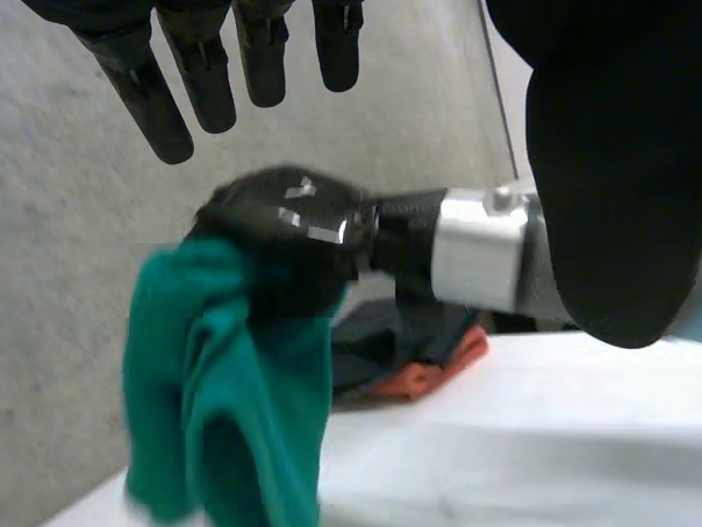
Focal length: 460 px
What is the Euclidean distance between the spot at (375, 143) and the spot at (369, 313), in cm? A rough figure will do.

77cm

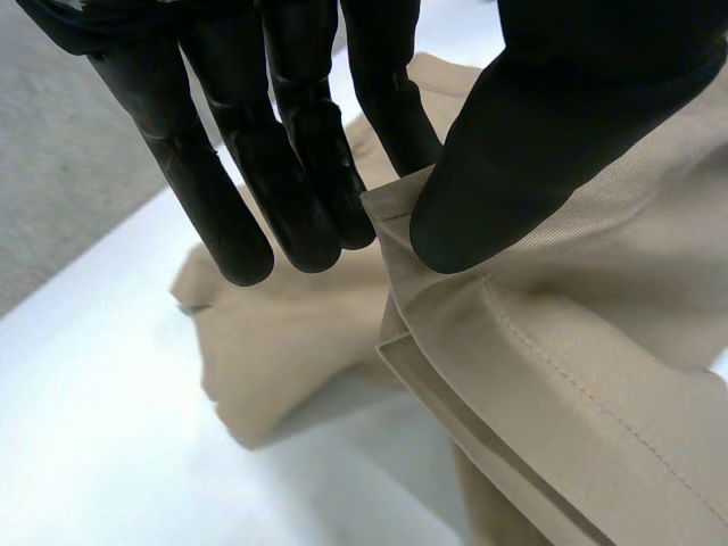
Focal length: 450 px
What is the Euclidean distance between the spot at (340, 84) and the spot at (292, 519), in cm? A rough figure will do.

60cm

